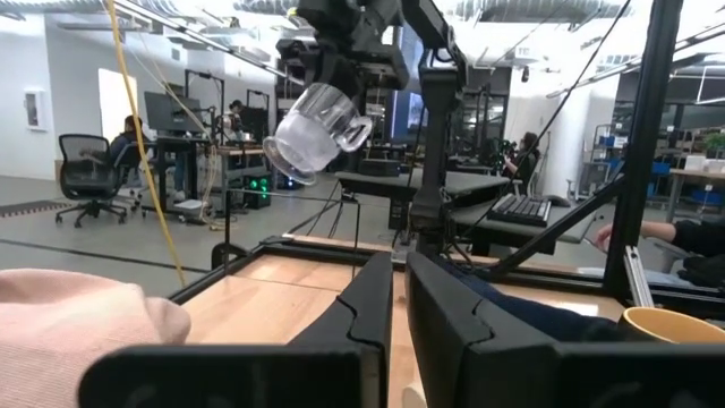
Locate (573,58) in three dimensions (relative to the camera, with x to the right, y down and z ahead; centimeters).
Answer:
(291.3, -208.3, 507.6)

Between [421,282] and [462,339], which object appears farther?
[421,282]

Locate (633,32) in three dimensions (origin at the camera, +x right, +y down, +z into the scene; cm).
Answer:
(341.1, -222.4, 460.7)

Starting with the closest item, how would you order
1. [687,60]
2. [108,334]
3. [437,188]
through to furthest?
[108,334], [437,188], [687,60]

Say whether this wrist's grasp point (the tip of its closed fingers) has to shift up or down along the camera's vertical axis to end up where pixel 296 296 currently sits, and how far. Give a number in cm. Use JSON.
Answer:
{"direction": "down", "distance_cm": 10.7}

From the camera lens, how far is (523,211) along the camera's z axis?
109.2cm

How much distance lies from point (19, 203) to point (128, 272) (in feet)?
8.66

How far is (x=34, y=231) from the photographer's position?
11.855 feet

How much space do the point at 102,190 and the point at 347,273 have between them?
421.4 cm

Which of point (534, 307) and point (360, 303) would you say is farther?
point (534, 307)

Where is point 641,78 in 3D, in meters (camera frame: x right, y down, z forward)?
(0.495, -0.231, 0.650)

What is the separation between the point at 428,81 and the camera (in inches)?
27.03

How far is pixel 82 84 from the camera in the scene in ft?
16.91

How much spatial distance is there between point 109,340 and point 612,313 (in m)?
0.75

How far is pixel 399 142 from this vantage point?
1290mm

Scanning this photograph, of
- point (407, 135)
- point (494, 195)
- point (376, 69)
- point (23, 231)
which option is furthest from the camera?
point (23, 231)

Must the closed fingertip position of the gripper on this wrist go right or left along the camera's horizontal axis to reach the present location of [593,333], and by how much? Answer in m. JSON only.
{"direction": "right", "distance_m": 0.298}

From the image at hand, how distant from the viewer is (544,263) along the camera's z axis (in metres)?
0.87

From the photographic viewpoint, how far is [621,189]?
0.69 metres

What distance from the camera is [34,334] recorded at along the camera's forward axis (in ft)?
0.39

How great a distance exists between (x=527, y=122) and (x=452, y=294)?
18.749 feet

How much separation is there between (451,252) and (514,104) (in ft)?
16.09

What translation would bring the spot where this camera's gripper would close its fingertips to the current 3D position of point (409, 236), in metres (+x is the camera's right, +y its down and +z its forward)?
(0.095, 0.049, 0.765)

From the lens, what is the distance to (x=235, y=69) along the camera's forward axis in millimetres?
5449

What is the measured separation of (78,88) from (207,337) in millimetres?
6387

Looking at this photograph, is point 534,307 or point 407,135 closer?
point 534,307

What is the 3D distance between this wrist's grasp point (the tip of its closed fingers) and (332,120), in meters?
0.31
